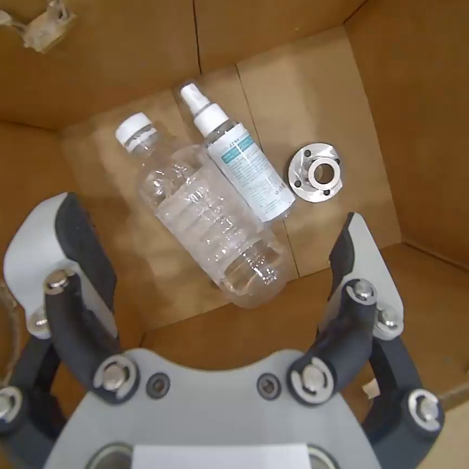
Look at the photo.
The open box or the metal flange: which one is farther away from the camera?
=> the metal flange
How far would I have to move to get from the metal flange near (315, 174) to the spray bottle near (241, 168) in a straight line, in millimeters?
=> 81 mm
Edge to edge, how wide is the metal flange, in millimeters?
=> 49 mm
